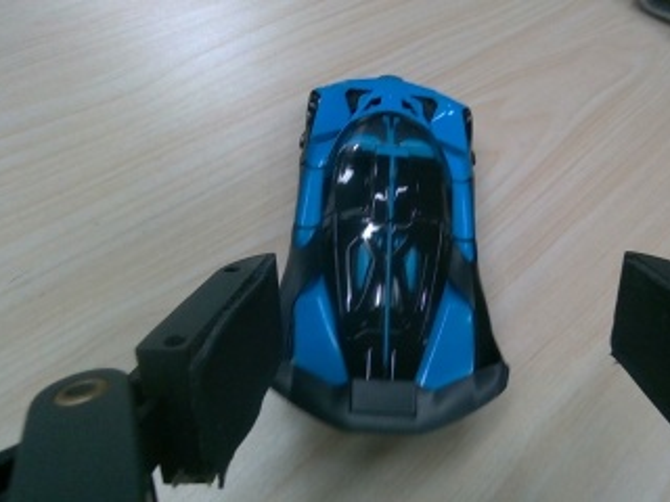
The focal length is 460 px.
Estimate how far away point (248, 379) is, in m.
0.08
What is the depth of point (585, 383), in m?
0.16
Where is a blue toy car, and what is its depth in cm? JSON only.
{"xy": [394, 367], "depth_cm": 12.7}
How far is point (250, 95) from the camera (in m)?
0.21
